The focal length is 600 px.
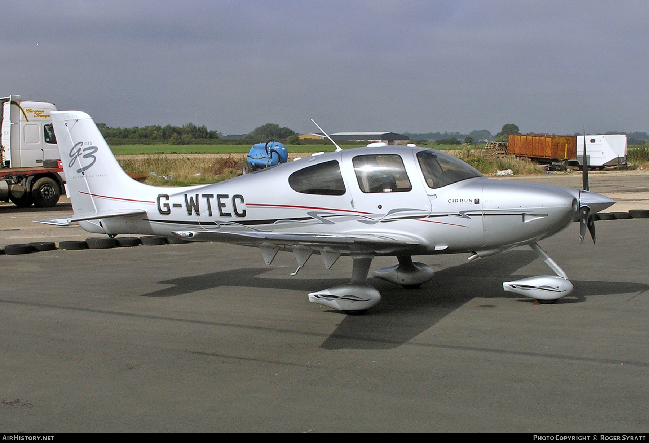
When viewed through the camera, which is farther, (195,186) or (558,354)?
(195,186)

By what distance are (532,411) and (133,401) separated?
3038 millimetres

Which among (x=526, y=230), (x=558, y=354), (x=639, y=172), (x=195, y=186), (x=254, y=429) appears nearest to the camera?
(x=254, y=429)

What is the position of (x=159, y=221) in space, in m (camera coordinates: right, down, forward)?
(-2.43, 0.00, 8.83)

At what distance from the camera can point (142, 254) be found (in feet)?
40.6

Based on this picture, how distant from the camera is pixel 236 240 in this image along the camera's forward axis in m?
6.80

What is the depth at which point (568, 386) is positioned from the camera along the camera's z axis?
481cm

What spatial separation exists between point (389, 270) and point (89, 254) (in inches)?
262

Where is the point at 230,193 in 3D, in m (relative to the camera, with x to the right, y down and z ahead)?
(-1.32, -0.40, 8.42)

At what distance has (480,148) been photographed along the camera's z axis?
5672cm

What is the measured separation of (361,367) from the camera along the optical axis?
5.46 meters

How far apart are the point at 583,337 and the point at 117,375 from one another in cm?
459

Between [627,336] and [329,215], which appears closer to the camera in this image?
[627,336]

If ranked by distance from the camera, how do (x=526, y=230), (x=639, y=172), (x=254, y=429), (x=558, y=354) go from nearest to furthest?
1. (x=254, y=429)
2. (x=558, y=354)
3. (x=526, y=230)
4. (x=639, y=172)

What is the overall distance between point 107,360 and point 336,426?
272 centimetres

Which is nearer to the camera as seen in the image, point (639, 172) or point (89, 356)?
point (89, 356)

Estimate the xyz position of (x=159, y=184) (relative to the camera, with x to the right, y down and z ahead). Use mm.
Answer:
(-9162, -2028, 33125)

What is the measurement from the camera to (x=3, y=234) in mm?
15703

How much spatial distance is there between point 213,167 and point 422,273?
1297 inches

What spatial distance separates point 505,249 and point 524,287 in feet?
1.76

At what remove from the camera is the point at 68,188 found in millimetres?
9594

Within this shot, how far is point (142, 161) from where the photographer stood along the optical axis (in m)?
45.9

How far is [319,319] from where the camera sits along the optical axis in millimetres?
7262
